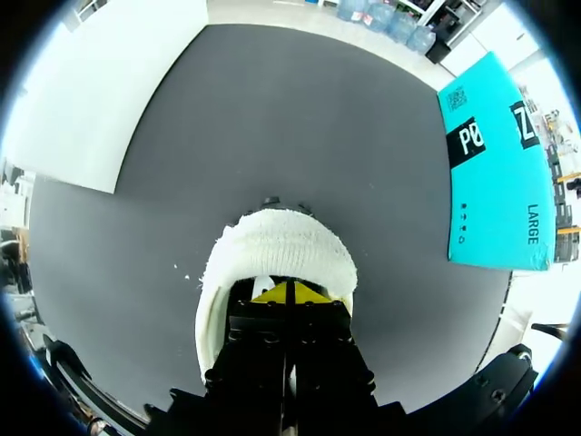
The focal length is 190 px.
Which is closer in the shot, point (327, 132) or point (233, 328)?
point (233, 328)

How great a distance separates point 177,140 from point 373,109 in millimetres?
221

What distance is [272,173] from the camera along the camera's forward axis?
0.550 ft

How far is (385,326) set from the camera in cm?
16.7

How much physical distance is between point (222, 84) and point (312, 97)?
4.03 inches

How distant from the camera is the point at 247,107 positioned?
0.17 metres

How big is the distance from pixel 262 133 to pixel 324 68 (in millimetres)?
128

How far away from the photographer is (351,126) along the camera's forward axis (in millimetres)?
183

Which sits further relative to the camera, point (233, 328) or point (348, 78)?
point (348, 78)

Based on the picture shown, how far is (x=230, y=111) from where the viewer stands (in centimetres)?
16.9

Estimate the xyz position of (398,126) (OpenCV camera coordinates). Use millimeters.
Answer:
(132, -108, 193)

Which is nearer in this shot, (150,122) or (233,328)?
(233,328)

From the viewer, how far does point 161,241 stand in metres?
0.15

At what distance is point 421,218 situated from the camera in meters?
0.18

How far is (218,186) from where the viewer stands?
160 millimetres

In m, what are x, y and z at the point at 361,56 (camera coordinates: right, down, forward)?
(0.104, -0.235, 0.201)

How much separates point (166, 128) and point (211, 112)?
5.3 cm

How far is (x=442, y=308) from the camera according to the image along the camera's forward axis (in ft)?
0.59

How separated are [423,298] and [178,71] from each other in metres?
0.42

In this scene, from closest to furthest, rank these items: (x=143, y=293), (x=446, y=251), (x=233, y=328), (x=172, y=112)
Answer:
(x=233, y=328)
(x=143, y=293)
(x=172, y=112)
(x=446, y=251)

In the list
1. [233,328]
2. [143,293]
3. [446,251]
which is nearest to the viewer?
[233,328]

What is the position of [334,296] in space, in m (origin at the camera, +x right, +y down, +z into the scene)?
(0.024, 0.046, 0.098)

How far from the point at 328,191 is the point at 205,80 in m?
0.19
